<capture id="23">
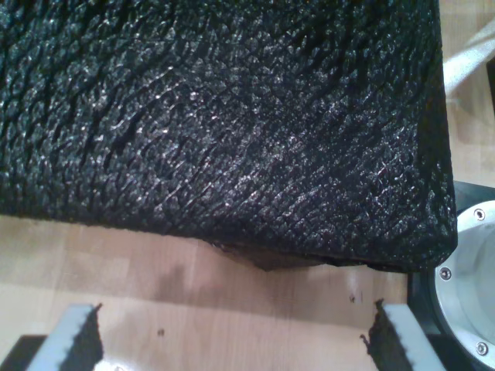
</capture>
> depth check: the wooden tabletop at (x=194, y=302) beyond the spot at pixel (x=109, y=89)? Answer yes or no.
yes
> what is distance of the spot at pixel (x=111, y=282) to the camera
30.3 centimetres
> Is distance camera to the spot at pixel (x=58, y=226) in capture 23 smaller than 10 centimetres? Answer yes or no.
no
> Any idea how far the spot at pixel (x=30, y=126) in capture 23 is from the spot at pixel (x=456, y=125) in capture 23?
31.1 centimetres
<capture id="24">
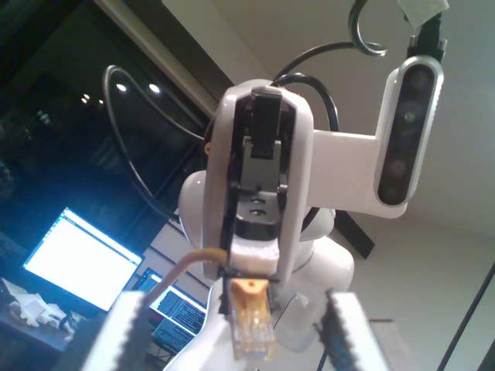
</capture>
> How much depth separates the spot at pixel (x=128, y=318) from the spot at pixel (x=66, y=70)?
250.5 centimetres
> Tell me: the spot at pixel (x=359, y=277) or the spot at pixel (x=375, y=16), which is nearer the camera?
the spot at pixel (x=375, y=16)
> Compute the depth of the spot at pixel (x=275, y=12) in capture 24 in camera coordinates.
237.2 centimetres
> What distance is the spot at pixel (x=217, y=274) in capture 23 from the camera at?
31.6 centimetres
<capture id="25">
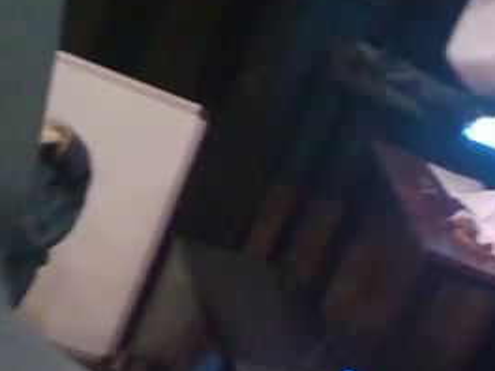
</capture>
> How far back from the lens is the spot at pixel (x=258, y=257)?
221.9 centimetres
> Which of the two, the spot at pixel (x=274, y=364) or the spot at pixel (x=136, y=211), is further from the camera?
the spot at pixel (x=136, y=211)
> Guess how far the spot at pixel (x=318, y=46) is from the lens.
251.5 centimetres
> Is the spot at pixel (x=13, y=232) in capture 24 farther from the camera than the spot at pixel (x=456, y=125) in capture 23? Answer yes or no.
yes
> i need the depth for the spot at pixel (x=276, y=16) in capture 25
249.7 centimetres
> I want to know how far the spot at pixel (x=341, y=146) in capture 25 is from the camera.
226.7 centimetres
